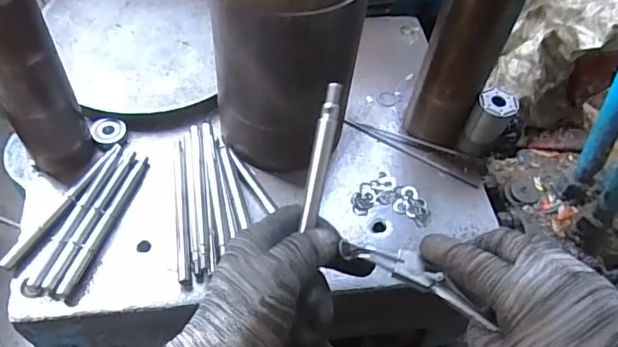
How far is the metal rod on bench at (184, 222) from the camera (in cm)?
49.4
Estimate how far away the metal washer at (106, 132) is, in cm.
53.7
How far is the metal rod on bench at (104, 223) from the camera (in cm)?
48.5
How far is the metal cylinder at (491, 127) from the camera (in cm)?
51.9
